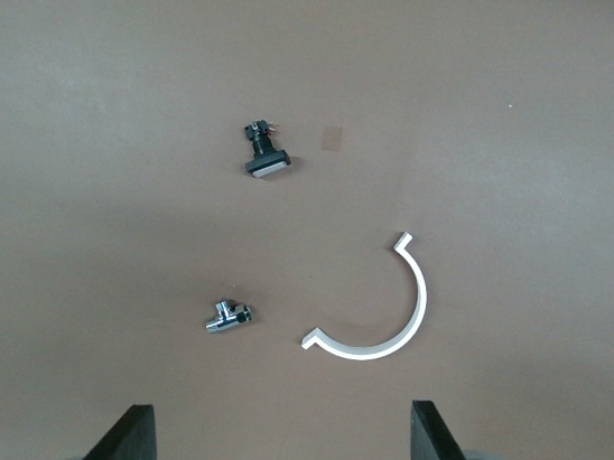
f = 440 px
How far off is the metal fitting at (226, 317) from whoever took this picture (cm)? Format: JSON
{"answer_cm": 55}
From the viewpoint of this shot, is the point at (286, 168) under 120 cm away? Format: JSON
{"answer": true}
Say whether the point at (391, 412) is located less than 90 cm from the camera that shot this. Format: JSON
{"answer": true}
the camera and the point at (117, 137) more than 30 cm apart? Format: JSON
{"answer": true}
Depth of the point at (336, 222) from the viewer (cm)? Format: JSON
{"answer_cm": 54}
